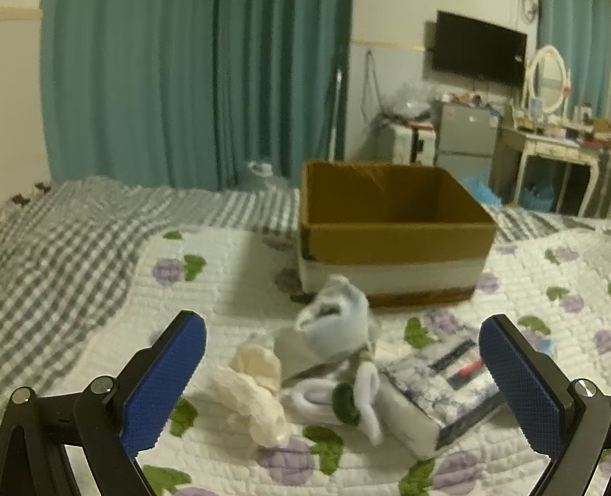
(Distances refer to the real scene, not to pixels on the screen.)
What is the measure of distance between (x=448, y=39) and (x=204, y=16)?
1.54 metres

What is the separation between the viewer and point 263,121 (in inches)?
83.07

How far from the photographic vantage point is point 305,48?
73.95 inches

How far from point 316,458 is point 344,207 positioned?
0.35 m

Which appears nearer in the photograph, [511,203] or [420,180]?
[420,180]

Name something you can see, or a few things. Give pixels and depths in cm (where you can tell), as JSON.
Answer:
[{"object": "open cardboard box", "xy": [396, 231], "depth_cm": 30.6}, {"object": "grey checked blanket", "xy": [35, 247]}, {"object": "patterned tissue pack", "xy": [444, 390], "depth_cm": 21.6}, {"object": "cream sock", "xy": [256, 390], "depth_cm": 22.8}, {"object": "grey-blue sock", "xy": [337, 328], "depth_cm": 26.6}]

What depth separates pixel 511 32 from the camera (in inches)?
61.70

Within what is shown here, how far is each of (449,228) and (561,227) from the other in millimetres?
394

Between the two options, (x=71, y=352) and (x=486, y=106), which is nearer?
(x=71, y=352)

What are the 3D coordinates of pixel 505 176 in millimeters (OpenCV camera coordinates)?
(1353, -469, 1921)

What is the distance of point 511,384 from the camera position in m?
0.08

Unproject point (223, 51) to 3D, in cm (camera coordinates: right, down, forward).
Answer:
(-56.0, -124.0, 181.7)

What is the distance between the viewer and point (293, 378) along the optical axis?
0.30m

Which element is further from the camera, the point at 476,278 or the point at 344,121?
the point at 344,121

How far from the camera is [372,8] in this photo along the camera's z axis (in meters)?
1.69

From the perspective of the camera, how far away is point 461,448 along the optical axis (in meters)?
0.21

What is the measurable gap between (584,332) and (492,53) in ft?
7.04

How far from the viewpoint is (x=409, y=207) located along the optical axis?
0.49 metres
